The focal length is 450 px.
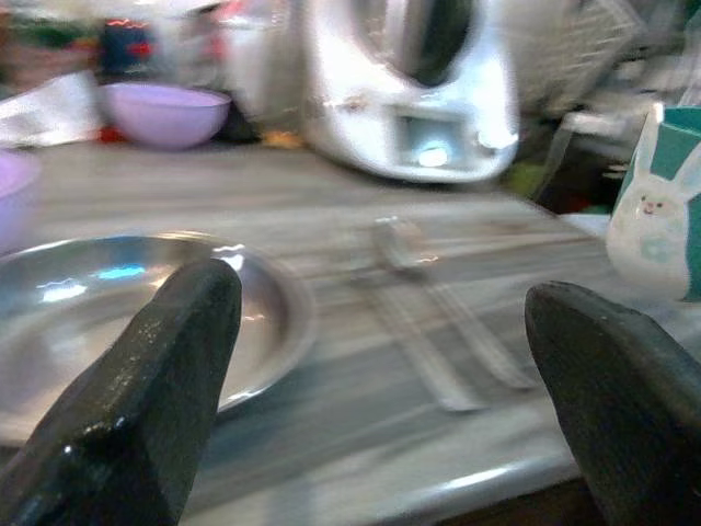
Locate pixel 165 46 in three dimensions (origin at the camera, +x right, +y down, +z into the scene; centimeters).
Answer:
(-27.2, -31.3, 63.7)

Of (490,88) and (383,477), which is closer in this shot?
(383,477)

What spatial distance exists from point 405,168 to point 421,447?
0.415 metres

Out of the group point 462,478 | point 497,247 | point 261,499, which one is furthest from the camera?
point 497,247

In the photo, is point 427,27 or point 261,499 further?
point 427,27

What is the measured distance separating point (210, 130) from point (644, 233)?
20.61 inches

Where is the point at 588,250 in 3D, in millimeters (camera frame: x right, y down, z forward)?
(247, -14, 467)

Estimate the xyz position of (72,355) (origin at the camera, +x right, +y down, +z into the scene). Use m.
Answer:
(-0.137, 0.045, 0.216)

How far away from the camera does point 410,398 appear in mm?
228

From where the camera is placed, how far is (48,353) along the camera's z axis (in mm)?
214

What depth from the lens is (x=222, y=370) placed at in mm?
91

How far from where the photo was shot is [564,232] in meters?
0.509

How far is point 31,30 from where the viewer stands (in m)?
0.499

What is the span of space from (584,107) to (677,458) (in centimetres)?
83.6

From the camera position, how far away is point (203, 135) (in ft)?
1.930

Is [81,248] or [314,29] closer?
[81,248]

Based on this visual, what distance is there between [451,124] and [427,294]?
357 mm

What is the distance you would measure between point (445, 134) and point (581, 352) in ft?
1.818

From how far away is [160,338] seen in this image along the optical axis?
6.7 cm

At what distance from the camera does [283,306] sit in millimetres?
234

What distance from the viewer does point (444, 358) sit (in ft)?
0.854

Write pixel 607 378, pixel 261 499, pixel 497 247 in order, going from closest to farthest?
pixel 607 378, pixel 261 499, pixel 497 247

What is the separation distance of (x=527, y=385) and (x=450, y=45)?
0.485m
